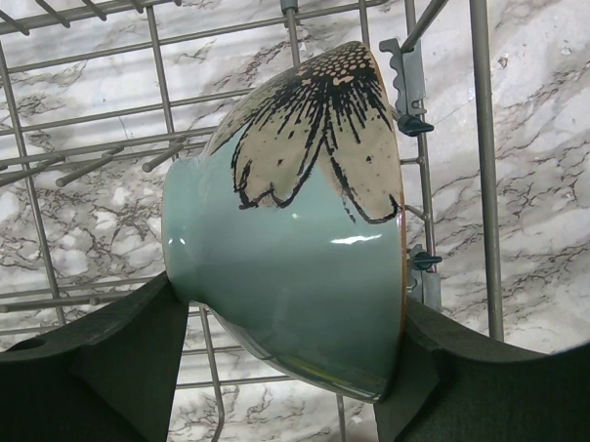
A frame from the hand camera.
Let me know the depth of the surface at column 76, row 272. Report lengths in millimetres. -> approximately 310 millimetres
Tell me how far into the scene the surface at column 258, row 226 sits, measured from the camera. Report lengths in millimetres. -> approximately 93 millimetres
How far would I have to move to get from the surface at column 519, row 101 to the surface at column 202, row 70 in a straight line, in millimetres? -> approximately 227 millimetres
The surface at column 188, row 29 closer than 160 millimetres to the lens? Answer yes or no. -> no
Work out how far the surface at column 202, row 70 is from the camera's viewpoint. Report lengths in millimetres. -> approximately 282 millimetres
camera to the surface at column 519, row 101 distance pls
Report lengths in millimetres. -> approximately 267 millimetres
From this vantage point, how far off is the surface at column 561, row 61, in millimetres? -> approximately 262 millimetres
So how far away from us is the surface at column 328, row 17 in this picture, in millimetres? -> approximately 270 millimetres
